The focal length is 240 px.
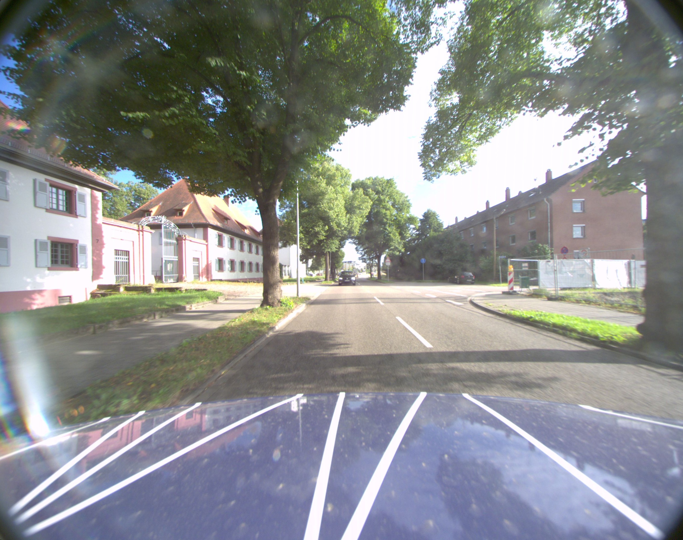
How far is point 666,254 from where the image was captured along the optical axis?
400 cm

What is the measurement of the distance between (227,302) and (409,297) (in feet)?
32.9

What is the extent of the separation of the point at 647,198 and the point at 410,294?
12.1 m

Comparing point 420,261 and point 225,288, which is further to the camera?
point 420,261

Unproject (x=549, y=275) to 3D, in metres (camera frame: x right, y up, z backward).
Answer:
(13.30, -0.15, -15.42)

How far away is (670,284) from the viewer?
3.96m

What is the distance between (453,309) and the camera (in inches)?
381

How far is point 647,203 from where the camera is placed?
4.19 metres

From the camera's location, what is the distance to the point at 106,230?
15.4m

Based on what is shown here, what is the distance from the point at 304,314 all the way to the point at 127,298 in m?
11.2

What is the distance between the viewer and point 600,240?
2567 centimetres

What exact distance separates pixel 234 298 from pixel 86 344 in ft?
27.2

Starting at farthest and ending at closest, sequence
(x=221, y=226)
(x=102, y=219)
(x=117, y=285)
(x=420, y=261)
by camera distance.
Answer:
(x=420, y=261) > (x=221, y=226) > (x=117, y=285) > (x=102, y=219)

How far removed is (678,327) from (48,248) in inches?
866

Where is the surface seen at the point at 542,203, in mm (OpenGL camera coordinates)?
(22577, 7767, -27179)

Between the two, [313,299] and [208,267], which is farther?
[208,267]

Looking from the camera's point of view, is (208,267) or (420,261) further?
(420,261)

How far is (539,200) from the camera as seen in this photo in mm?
26821

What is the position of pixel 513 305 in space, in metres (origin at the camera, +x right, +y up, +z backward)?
(6.92, -1.35, -9.71)

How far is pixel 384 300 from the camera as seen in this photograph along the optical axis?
12.6m

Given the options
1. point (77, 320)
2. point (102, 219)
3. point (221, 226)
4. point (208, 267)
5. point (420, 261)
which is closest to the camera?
point (77, 320)

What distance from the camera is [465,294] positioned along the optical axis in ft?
48.7

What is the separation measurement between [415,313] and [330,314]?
10.4 ft
